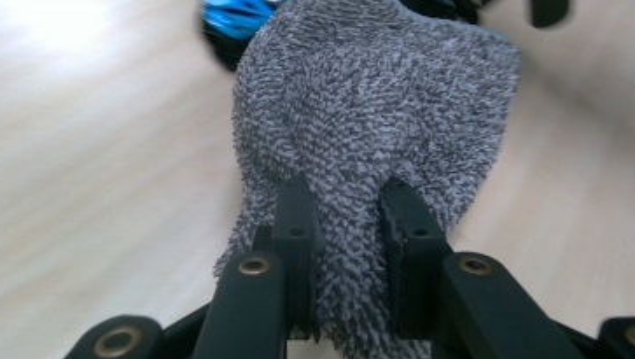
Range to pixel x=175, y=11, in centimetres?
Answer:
21.1 cm.
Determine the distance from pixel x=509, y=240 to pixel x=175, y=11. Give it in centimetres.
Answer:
21.2 cm.
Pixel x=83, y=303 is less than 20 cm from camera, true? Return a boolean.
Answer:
True
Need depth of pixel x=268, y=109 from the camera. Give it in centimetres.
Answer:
11.3 cm.
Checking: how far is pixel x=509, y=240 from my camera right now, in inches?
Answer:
7.1 in.
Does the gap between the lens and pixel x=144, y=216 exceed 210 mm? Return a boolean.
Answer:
False
